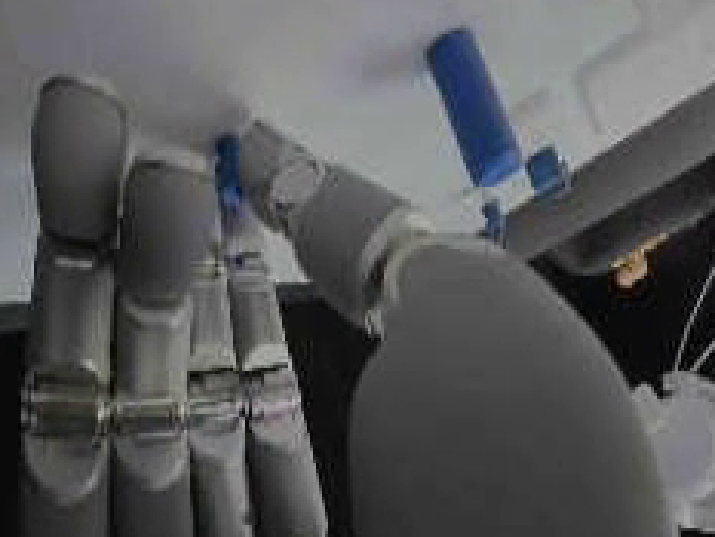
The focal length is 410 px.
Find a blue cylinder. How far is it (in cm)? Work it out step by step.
Location: (477, 118)
Endpoints: (447, 36), (501, 179)
Apparent span = sqrt((501 - 447)^2 + (179 - 36)^2) = 153 px
Actual span ≈ 4.1 cm
Depth = focal length * actual span / apparent span = 410 * 4.1 / 153 = 11.0 cm
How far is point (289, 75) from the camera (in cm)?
12.0
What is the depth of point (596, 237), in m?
1.26
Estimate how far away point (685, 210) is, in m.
1.04
